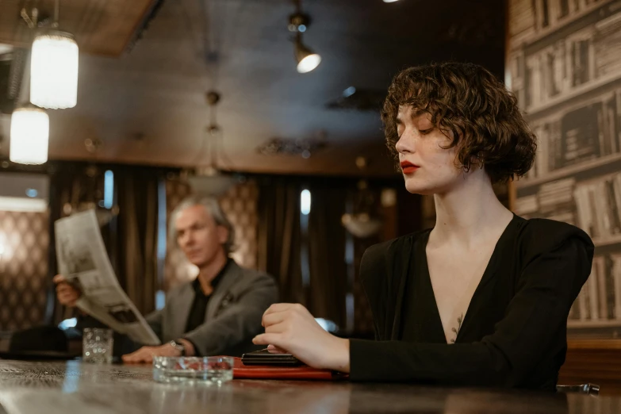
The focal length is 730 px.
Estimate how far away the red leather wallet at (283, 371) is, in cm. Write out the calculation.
Edge pixels: (233, 367), (347, 377)
Actual span across the line of sight ≈ 18.0 cm
Apparent span = √((347 - 233)² + (377 - 367)²) = 114 px
Distance = focal length × actual span / apparent span = 730 × 18.0 / 114 = 115.3 cm
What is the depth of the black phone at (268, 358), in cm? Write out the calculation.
Edge pixels: (241, 361), (302, 362)
Actual span across the line of sight ≈ 10.4 cm
Apparent span = √((302 - 241)² + (362 - 361)²) = 61 px
Distance = focal length × actual span / apparent span = 730 × 10.4 / 61 = 124.5 cm
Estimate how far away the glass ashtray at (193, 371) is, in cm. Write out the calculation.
Edge pixels: (152, 370), (233, 370)
Actual span across the line of sight ≈ 11.4 cm
Apparent span = 233 - 152 = 81 px
Distance = focal length × actual span / apparent span = 730 × 11.4 / 81 = 102.7 cm
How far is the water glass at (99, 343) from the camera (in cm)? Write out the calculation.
Edge pixels: (97, 328), (97, 363)
Actual span across the line of sight ≈ 12.0 cm
Apparent span = 363 - 328 = 35 px
Distance = focal length × actual span / apparent span = 730 × 12.0 / 35 = 250.3 cm
